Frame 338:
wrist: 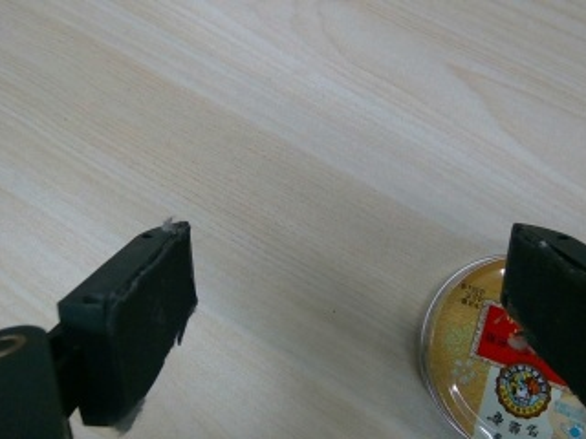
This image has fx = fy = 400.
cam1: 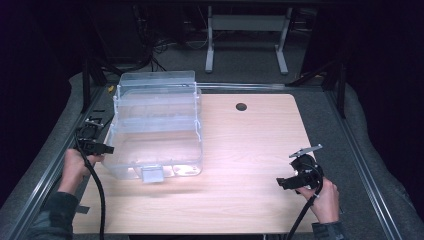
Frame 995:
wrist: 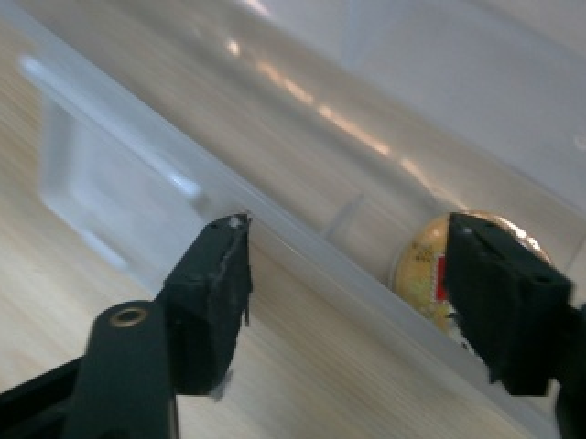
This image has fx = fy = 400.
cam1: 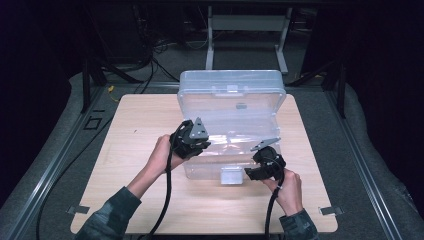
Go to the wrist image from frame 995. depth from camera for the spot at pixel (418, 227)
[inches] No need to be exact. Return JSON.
{"result_in": 8}
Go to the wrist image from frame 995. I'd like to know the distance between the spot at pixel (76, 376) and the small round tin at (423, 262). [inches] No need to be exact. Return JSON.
{"result_in": 5}
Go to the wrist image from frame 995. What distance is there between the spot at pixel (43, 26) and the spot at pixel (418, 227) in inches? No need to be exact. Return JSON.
{"result_in": 9}
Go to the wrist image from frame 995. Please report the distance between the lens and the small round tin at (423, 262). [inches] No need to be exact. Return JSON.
{"result_in": 6}
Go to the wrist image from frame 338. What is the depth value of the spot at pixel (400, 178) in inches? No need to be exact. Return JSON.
{"result_in": 7}
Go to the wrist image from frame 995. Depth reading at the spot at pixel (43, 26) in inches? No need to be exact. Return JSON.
{"result_in": 9}
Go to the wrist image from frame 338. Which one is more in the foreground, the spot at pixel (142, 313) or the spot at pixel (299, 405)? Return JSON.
{"result": "spot at pixel (142, 313)"}
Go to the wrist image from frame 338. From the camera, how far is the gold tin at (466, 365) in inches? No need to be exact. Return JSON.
{"result_in": 5}
